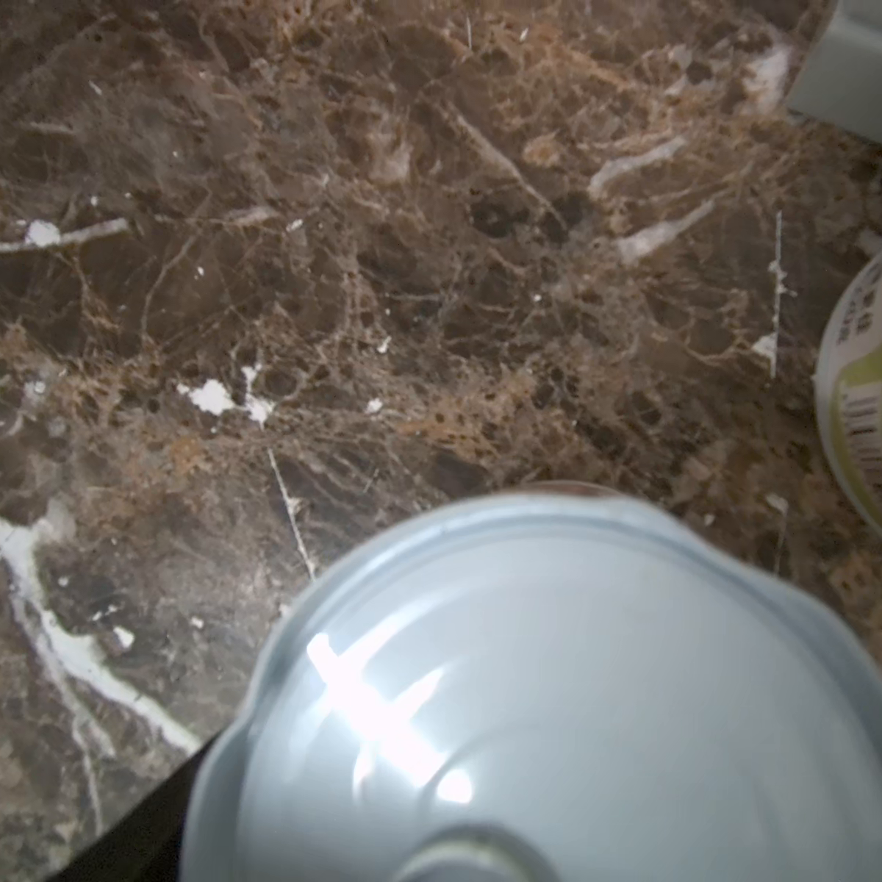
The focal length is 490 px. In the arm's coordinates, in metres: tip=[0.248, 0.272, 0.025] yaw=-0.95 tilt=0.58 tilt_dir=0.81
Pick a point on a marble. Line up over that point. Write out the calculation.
Marble: at (386, 277)
Where the gripper would land: (518, 686)
Gap right in the image ≈ -0.031 m
Gap up in the image ≈ 0.087 m
Image right, in the arm's axes = (cos(yaw), sin(yaw)) = (cos(-0.95), sin(-0.95)) = (0.582, -0.813)
Image up, in the arm's axes = (-sin(yaw), cos(yaw)) = (0.813, 0.582)
Move = gap right * image right + gap up * image up = -0.031 * (0.582, -0.813) + 0.087 * (0.813, 0.582) = (0.053, 0.076) m
New position = tip + move = (0.248, 0.272) + (0.053, 0.076) = (0.301, 0.348) m
Length of the move = sqrt(0.053^2 + 0.076^2) = 0.093 m
Lined up to begin with (within 0.02 m)? 0.093 >= 0.02, so no
